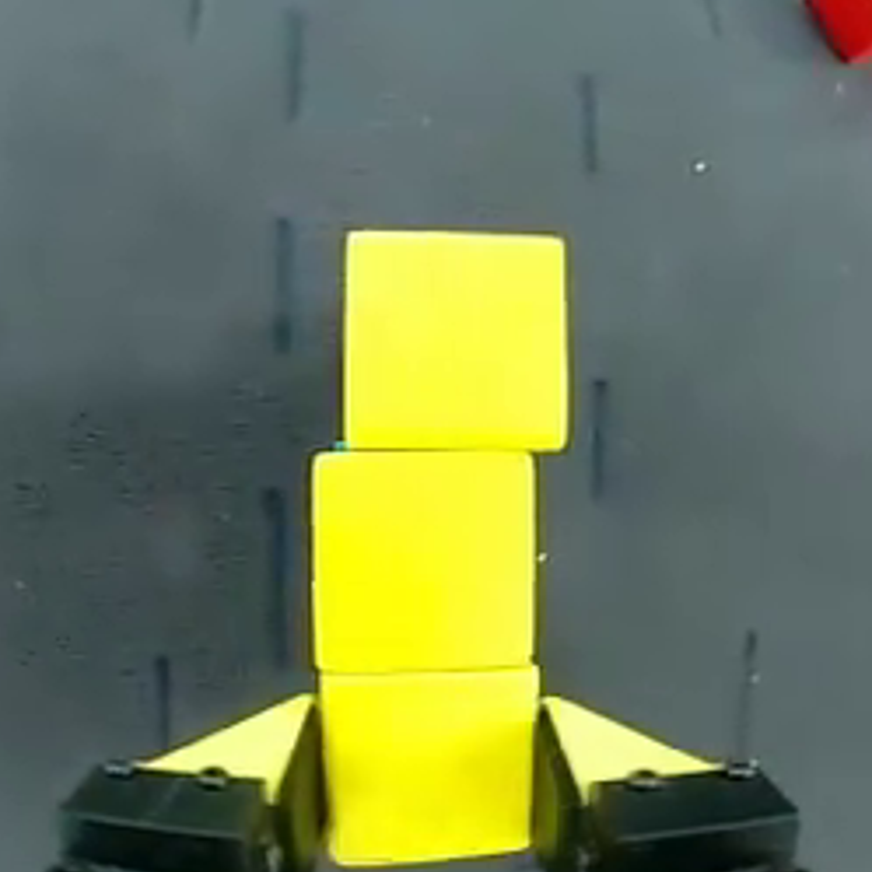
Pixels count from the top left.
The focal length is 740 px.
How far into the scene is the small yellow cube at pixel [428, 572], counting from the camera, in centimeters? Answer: 10.0 cm from the camera.
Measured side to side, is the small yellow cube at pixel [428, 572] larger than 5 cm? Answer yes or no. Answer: no
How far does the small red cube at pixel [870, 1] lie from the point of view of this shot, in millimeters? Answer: Its depth is about 174 mm.
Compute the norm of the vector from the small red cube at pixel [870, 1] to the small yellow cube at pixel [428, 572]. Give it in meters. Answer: The distance is about 0.223 m.
